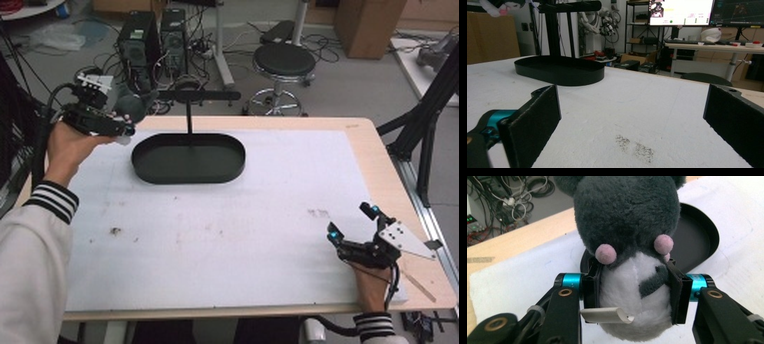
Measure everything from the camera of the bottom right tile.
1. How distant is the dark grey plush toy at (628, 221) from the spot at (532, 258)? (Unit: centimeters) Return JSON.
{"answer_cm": 29.9}
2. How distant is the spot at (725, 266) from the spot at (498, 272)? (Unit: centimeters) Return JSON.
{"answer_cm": 45.2}
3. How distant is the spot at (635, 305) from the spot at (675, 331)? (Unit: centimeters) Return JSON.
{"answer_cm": 22.7}
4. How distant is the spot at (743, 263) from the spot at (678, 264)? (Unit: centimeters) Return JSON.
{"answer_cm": 14.2}
